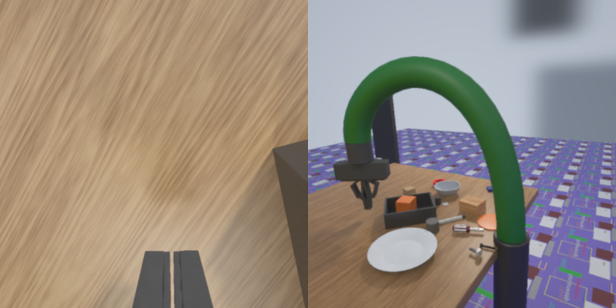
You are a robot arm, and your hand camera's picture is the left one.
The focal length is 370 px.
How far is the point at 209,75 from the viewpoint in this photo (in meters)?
0.139

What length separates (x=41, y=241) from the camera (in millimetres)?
161

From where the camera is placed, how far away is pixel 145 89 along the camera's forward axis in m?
0.142

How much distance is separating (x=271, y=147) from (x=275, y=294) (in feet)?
0.226

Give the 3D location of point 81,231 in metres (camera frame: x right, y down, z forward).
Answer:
(-0.031, 0.033, 0.159)

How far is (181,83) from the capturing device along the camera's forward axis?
0.461ft

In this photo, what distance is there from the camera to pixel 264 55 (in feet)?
0.447

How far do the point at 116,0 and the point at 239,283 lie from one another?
0.128 m

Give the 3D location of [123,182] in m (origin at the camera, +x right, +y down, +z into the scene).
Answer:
(-0.012, 0.012, 0.152)

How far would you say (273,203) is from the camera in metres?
0.152

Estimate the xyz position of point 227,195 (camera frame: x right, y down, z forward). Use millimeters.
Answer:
(31, 18, 152)

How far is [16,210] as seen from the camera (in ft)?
0.517

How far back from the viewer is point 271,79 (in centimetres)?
13.9

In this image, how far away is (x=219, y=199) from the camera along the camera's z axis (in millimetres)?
153

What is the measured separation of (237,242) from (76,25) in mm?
110
